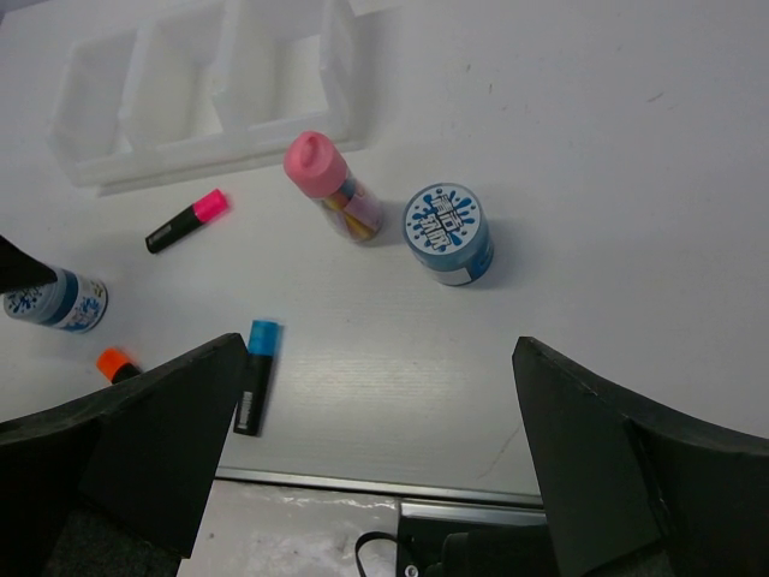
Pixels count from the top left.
What gripper opening do I need for the pink cap at (x=314, y=162)?
A. 4.7 cm B. 8.3 cm C. 2.7 cm
A
Checking: how far is the pink marker at (x=214, y=203) from my camera right now?
A. 72.4 cm B. 103.0 cm C. 50.9 cm
C
If I'm looking through this camera, how far away is the pink cap at (x=314, y=162)?
A. 70.5 cm B. 34.2 cm
B
What's the as-the-crow-flies distance from the pink marker at (x=214, y=203) to the pink cap at (x=314, y=162)?
A. 21.6 cm B. 41.0 cm C. 11.4 cm D. 78.0 cm
A
